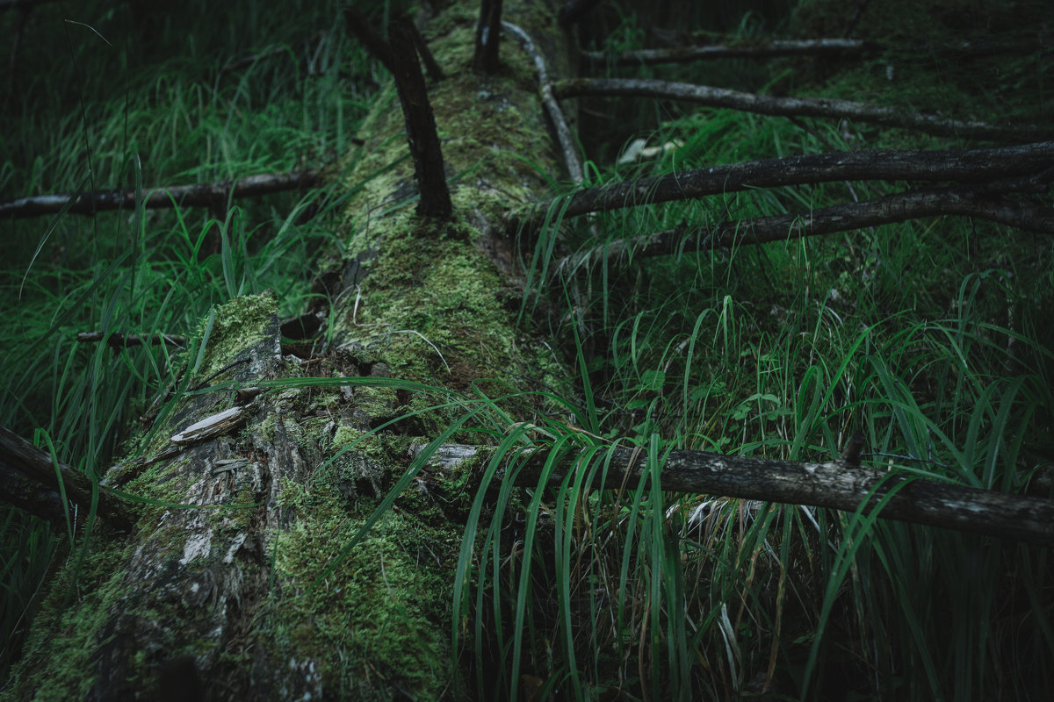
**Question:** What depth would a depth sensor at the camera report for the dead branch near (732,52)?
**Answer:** approximately 183.7 cm

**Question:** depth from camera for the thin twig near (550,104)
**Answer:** approximately 156.9 cm

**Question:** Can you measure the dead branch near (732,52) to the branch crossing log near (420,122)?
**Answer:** approximately 116.0 cm

